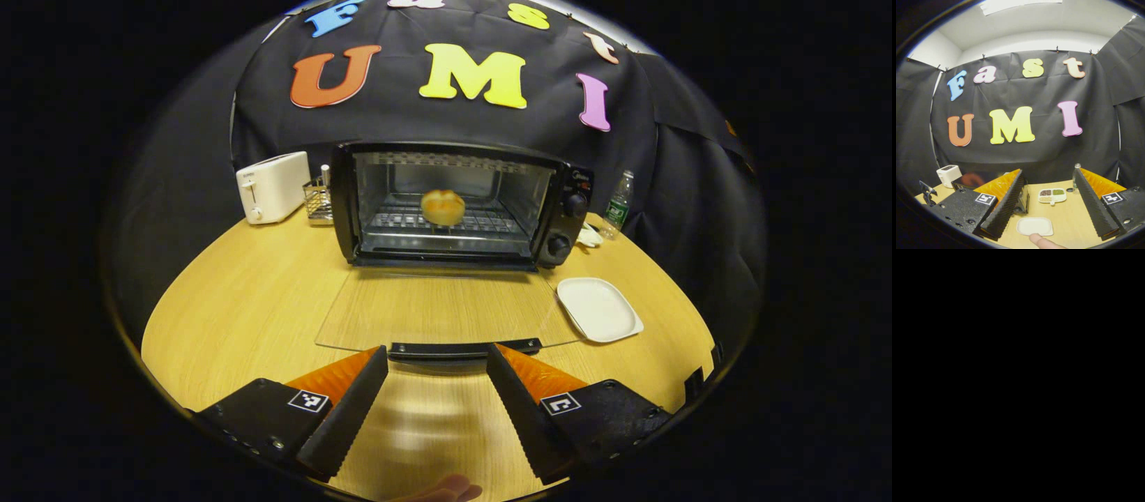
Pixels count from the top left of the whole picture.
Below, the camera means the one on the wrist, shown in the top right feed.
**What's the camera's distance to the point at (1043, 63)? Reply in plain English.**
The point at (1043, 63) has a depth from the camera of 0.969 meters.

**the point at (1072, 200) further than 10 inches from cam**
yes

